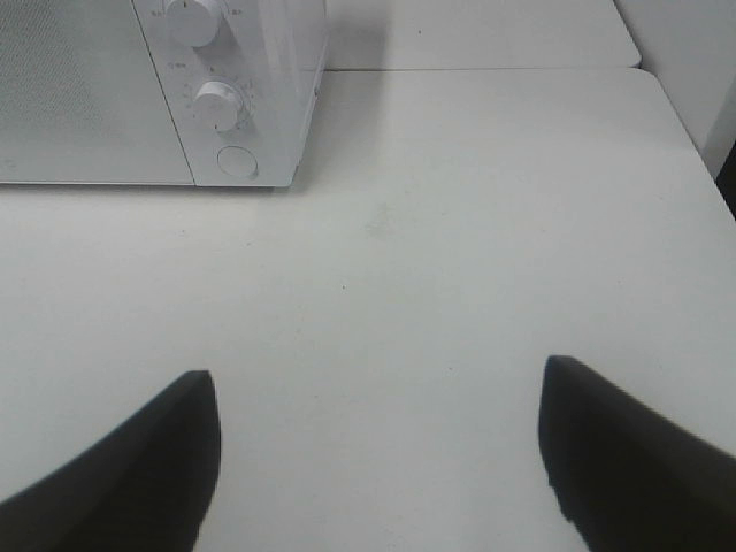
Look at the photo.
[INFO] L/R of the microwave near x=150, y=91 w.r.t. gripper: Left.
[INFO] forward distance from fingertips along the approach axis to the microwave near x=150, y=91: 16 in.
